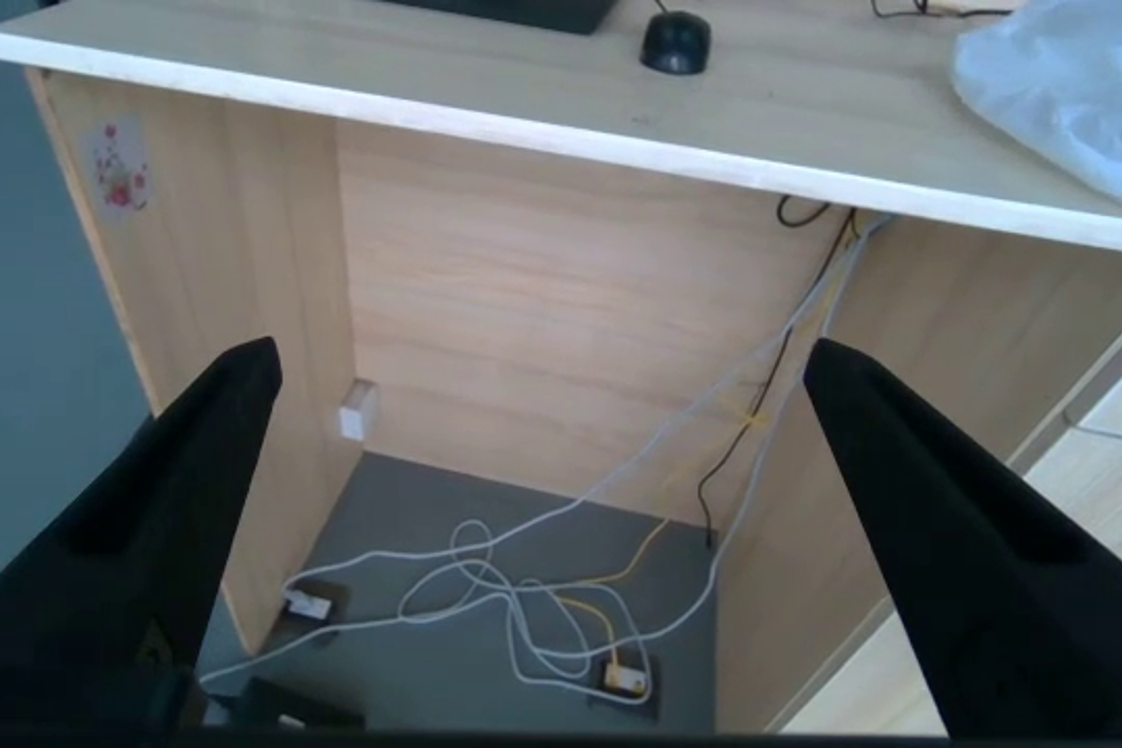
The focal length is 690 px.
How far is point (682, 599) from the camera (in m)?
1.192
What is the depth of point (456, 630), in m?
1.154
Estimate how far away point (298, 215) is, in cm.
86.9
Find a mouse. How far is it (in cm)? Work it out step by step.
Position in the image: (676, 44)
Edge pixels: (647, 35), (709, 51)
Span in pixels = sqrt((709 - 647)^2 + (51 - 35)^2) = 64 px
Physical span: about 4.5 cm
Depth = focal length * physical span / span in pixels = 690 * 4.5 / 64 = 48.5 cm
